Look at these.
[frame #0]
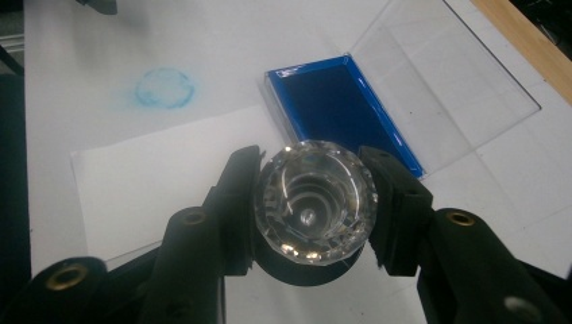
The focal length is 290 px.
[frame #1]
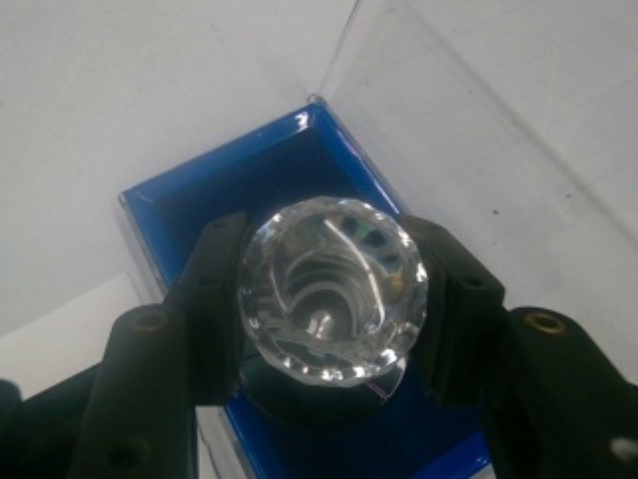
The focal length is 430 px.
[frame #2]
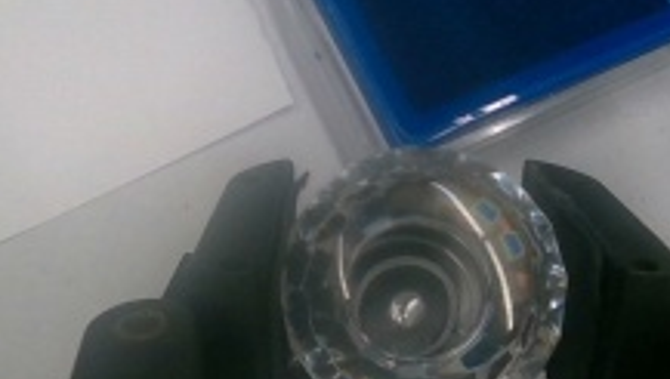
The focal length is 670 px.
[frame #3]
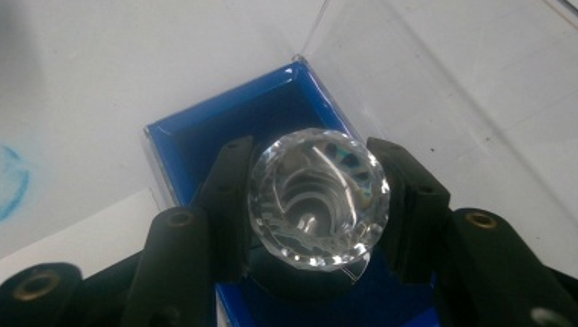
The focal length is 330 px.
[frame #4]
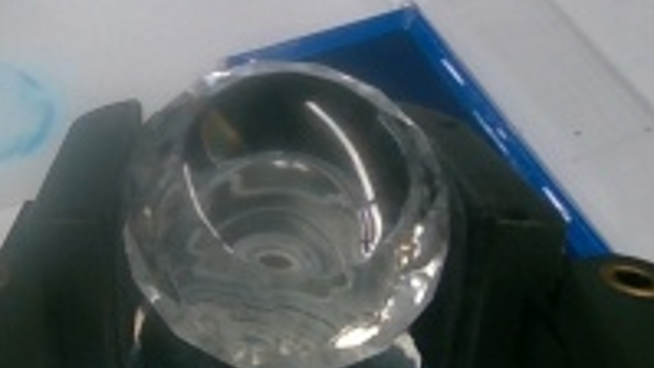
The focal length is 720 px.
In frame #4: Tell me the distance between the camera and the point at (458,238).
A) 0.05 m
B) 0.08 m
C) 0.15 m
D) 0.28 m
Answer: B
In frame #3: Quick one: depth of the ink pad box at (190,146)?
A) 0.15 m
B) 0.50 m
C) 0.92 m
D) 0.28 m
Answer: A
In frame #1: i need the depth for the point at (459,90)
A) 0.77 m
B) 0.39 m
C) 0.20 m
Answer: C
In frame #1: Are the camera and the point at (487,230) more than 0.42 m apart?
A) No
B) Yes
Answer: A
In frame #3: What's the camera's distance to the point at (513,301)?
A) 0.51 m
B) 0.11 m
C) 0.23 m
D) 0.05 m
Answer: D
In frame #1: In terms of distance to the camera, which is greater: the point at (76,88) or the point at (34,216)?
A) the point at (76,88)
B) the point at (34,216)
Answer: A
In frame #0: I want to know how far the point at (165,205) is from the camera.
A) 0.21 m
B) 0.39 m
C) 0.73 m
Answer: A
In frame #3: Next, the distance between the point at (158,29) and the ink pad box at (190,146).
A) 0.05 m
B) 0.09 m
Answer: B
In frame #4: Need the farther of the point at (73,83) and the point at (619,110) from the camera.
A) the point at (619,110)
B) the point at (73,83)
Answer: A
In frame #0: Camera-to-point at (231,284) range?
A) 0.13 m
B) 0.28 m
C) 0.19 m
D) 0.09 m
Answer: C
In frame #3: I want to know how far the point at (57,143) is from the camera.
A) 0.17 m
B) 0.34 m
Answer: A
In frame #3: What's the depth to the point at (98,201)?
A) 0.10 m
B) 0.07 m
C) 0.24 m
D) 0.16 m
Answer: D
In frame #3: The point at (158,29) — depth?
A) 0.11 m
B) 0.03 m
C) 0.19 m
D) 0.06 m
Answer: C
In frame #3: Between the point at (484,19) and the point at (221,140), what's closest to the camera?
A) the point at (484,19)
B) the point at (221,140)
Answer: B
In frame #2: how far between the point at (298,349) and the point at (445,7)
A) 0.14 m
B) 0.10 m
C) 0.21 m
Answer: B
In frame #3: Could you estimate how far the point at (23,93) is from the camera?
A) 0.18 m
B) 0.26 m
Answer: A
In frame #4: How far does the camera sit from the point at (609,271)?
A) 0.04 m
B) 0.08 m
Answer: B
